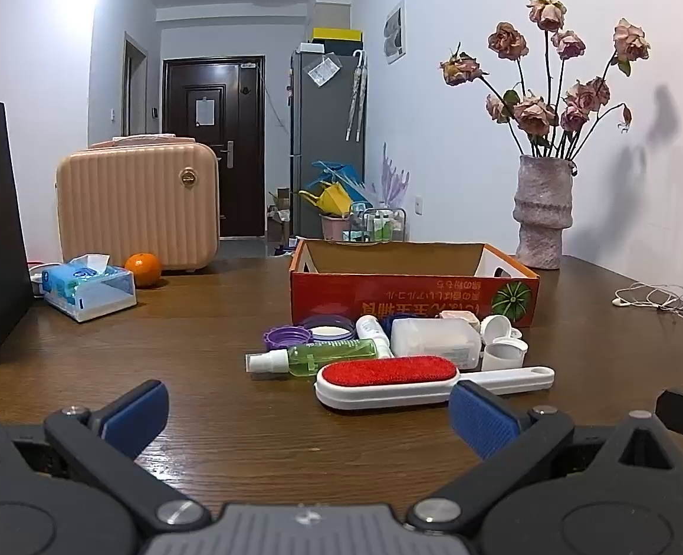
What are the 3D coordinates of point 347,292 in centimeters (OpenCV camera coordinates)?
(0.8, 1.8, 53.2)

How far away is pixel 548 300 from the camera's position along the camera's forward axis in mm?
674

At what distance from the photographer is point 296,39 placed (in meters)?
4.49

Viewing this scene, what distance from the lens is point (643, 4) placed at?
0.65 m

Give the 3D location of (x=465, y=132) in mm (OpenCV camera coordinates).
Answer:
(509, -581, 1671)

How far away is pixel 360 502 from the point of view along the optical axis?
0.849ft

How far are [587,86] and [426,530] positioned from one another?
87.8 cm

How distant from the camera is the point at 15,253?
517mm

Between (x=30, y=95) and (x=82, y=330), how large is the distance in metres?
2.83

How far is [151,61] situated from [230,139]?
50.77 inches

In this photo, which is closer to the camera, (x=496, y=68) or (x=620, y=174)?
(x=620, y=174)

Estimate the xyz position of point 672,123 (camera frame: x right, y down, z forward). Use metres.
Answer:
(0.680, -0.308, 0.668)

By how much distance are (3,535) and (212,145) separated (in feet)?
16.66

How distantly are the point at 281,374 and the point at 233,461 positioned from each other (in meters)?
0.14

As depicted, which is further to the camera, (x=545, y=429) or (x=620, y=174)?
(x=620, y=174)

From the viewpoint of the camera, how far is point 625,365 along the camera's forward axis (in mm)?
437

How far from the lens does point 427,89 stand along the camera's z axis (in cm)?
202.5

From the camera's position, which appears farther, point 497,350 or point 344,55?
point 344,55

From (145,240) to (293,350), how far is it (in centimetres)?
45.0

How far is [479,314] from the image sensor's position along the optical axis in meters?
0.55

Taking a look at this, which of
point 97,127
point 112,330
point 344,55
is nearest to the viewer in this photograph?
point 112,330

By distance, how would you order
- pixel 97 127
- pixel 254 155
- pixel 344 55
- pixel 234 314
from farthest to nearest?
pixel 254 155, pixel 344 55, pixel 97 127, pixel 234 314

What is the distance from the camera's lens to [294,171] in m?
3.34
